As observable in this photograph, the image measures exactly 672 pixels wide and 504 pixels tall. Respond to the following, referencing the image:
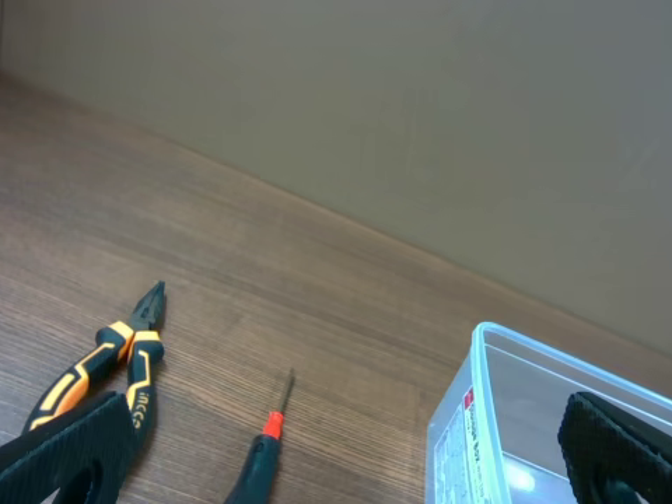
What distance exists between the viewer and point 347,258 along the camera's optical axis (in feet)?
1.75

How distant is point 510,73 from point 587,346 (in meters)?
0.36

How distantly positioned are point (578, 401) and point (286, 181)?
1.882ft

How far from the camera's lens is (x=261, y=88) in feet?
1.93

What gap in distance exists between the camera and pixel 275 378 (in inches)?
13.17

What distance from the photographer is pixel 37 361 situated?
0.28 m

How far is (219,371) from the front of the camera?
1.052ft

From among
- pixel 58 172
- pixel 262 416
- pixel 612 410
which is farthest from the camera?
pixel 58 172

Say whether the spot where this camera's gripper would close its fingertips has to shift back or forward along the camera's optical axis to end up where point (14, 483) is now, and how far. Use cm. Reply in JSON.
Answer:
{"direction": "back", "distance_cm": 3.0}

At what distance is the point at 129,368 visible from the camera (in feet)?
0.91

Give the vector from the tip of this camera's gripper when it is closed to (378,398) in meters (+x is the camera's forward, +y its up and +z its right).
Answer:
(0.261, -0.081, 0.031)

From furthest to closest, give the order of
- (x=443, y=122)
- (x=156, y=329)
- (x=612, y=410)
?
(x=443, y=122) > (x=156, y=329) > (x=612, y=410)

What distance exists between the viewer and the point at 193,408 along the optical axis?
289 mm

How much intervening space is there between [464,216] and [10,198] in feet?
1.65

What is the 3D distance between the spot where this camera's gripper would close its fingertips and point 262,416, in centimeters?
22.6

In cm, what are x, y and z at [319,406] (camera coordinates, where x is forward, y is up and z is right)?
(32.7, -11.1, -1.1)

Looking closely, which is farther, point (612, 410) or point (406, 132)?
point (406, 132)

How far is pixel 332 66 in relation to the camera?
561mm

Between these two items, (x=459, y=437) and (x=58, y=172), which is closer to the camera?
(x=459, y=437)

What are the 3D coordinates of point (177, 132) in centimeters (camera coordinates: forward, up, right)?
(63.3, 16.5, -21.8)

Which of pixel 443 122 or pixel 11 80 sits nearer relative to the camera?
pixel 443 122

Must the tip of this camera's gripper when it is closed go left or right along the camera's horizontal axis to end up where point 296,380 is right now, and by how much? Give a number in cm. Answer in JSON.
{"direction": "left", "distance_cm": 3.2}

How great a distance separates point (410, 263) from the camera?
58.5 cm

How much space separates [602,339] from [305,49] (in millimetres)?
549

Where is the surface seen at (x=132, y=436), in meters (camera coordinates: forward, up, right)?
(0.099, -0.040, -0.044)

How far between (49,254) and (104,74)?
362mm

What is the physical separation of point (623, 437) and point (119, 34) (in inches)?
26.97
